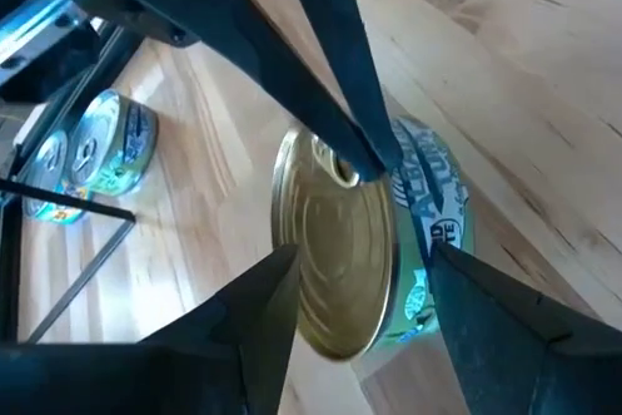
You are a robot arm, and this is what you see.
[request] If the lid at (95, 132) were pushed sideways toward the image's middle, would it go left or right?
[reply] Right.
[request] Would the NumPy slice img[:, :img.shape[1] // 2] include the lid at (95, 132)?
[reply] Yes.
